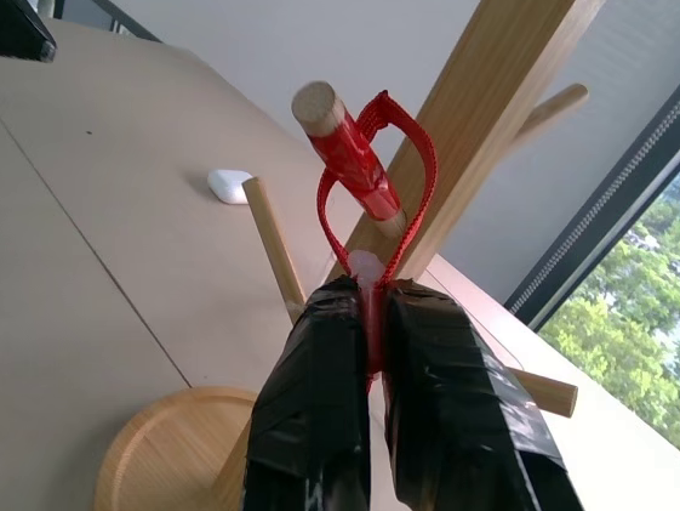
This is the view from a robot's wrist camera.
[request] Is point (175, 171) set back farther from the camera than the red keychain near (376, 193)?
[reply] Yes
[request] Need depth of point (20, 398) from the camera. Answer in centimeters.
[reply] I'd say 22.8 cm.
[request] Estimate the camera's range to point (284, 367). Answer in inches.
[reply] Point (284, 367) sits about 2.7 in away.
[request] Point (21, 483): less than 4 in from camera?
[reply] No
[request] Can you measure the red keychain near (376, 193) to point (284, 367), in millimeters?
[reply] About 46 mm apart.
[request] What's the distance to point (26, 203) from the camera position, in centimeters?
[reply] 34.2 cm.
